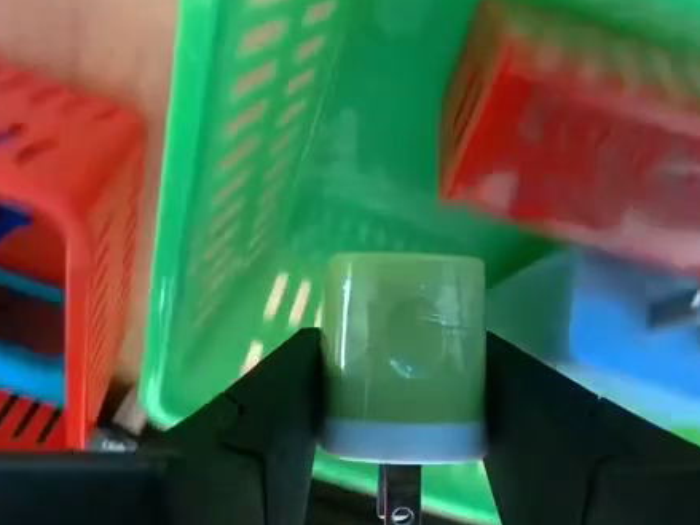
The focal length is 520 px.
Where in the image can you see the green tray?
[260, 160]

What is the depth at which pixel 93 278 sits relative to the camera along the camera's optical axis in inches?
3.83

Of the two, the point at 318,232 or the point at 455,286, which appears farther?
the point at 318,232

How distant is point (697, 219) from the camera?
0.260 feet

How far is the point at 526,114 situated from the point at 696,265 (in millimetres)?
39

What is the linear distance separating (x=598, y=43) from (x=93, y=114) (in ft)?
0.35

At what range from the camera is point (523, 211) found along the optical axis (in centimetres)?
8.3

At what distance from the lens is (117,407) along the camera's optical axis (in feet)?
0.64

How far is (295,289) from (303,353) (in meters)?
0.06

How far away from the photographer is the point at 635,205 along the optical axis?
7.9 cm

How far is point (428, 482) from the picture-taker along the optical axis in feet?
0.40

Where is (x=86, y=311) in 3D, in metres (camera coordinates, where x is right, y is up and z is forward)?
(-0.051, -0.010, 0.099)

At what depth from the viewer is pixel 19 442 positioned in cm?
15.4

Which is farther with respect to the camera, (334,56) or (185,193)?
(334,56)

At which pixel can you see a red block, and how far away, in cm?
(627, 146), 7.3 cm

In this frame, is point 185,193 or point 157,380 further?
point 157,380

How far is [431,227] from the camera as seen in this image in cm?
14.0

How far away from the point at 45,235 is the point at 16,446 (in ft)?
0.21

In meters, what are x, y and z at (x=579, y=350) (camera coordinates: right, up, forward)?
(0.042, -0.016, 0.095)
